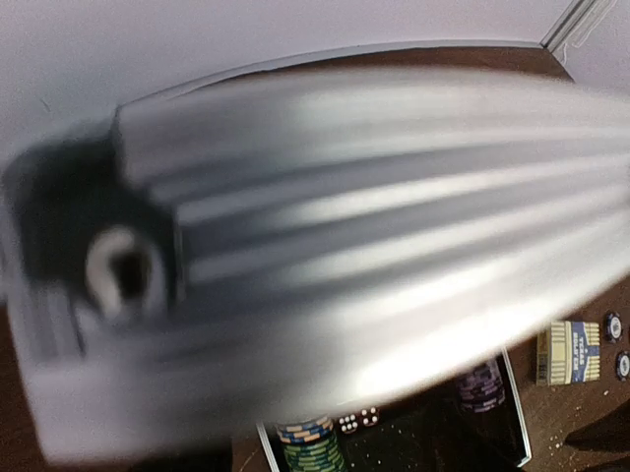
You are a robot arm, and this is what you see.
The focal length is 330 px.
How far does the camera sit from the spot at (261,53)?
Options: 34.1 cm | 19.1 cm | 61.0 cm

34.1 cm

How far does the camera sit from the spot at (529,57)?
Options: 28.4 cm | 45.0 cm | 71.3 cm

45.0 cm

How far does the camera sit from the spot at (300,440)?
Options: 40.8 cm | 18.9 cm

18.9 cm

